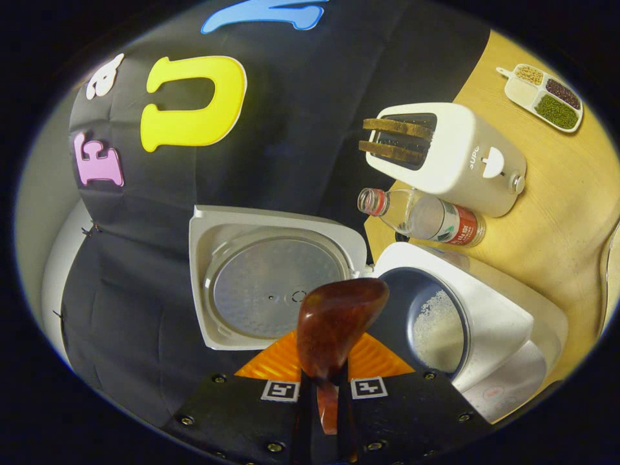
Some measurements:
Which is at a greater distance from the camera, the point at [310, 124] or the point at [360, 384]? the point at [310, 124]
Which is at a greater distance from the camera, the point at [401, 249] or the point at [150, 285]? the point at [150, 285]
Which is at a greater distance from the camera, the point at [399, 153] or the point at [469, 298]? the point at [399, 153]
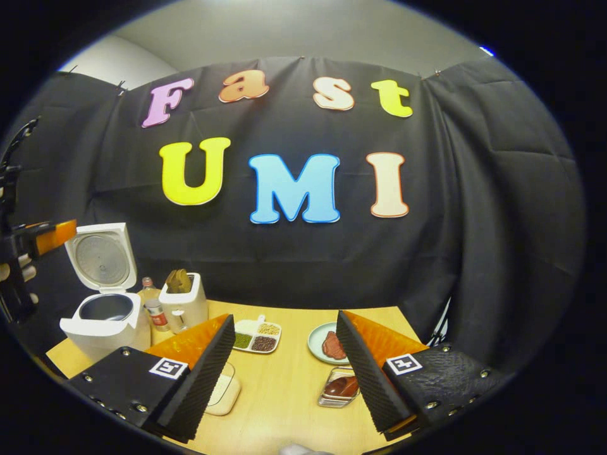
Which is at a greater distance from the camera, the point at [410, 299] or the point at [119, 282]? the point at [410, 299]
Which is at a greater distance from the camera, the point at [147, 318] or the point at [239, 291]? the point at [239, 291]
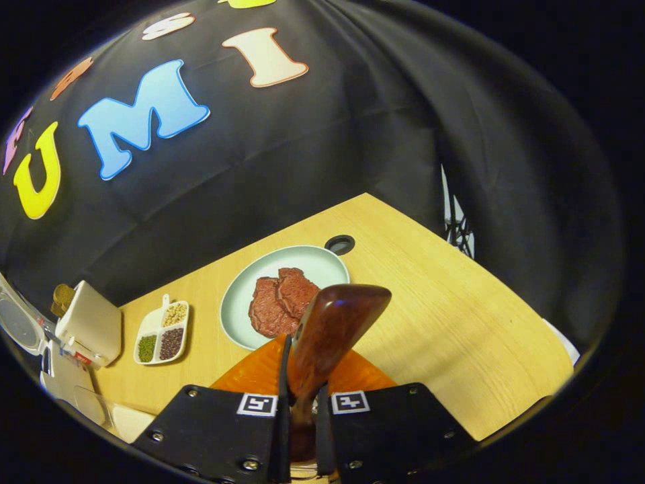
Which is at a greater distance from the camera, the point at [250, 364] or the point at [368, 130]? the point at [368, 130]
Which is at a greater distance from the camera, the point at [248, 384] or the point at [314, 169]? the point at [314, 169]
